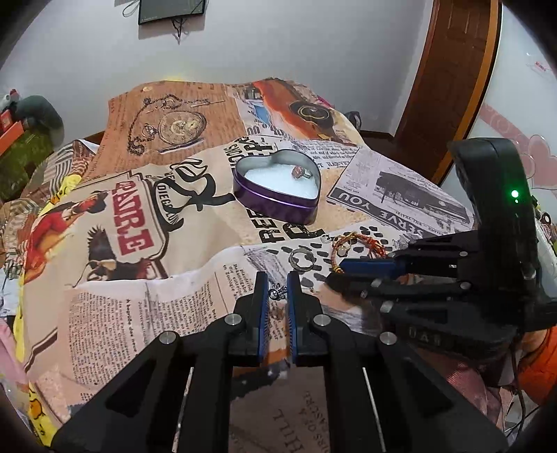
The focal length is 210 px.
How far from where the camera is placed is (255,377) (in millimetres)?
106

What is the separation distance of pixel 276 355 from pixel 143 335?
3.95 inches

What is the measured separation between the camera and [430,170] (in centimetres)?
157.8

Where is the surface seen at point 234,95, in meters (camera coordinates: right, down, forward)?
(-0.160, -0.466, 0.658)

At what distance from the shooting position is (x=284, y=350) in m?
0.122

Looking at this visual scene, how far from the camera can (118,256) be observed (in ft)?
0.536

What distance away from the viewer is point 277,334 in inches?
5.15

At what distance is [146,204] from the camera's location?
217mm

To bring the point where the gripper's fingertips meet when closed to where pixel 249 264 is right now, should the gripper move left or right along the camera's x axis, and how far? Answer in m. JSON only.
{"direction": "left", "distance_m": 0.023}

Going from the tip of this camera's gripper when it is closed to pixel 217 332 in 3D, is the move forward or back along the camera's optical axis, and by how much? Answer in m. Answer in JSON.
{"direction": "back", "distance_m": 0.061}

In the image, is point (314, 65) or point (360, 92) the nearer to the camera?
point (314, 65)

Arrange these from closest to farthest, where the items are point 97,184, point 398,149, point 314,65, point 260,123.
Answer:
1. point 97,184
2. point 260,123
3. point 314,65
4. point 398,149

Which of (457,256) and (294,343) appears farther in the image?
(457,256)

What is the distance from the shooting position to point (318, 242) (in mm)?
207

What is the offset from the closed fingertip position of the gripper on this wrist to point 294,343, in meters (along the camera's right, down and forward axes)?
(0.006, 0.008, -0.061)

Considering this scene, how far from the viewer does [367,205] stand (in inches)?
10.05

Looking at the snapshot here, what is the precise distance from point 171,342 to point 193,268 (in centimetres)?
12.0

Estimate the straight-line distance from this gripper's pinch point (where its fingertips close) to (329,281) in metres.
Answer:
0.054

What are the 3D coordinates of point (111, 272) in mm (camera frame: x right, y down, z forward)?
(-153, 43, 148)

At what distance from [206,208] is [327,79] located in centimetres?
164.1

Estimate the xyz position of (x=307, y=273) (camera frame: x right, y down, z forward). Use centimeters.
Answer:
(2.4, 4.0, 17.3)

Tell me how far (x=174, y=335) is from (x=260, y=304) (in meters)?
0.039

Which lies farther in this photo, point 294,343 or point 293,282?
point 293,282

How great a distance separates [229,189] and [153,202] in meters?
0.096

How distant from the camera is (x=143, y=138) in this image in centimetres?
40.6

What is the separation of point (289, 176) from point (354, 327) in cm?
17.3

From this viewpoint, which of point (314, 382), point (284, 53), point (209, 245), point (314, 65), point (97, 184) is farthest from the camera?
point (314, 65)
